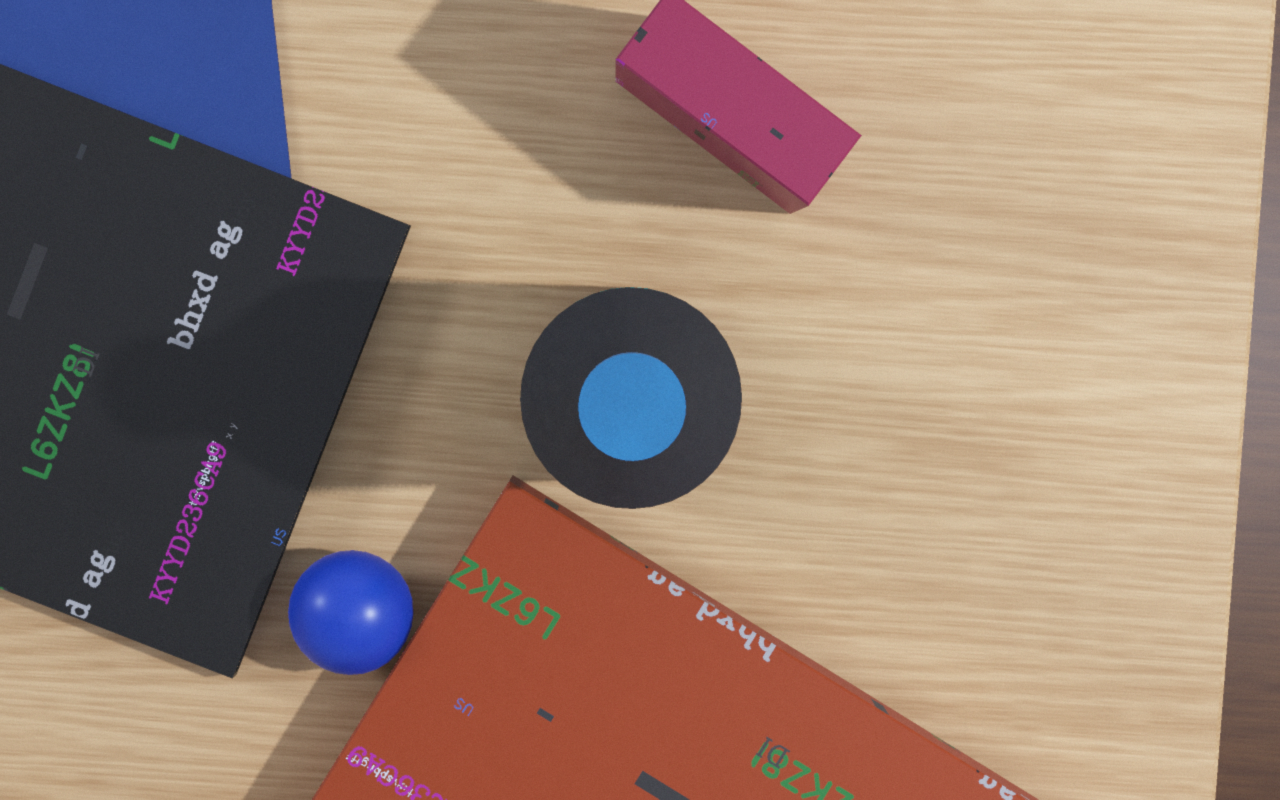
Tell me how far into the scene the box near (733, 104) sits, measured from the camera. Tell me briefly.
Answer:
That's 809 mm.
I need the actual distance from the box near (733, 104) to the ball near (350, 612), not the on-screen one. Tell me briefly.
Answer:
Approximately 215 mm.
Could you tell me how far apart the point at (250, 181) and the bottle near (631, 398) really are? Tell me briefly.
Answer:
Best guess: 228 mm.
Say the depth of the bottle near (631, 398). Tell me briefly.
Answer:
714 mm, roughly.
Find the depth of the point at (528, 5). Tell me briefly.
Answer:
About 896 mm from the camera.
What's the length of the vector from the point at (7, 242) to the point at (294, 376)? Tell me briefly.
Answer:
Just about 109 mm.
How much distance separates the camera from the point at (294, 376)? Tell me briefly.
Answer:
Maybe 888 mm.
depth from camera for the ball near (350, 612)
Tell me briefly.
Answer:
About 862 mm from the camera.
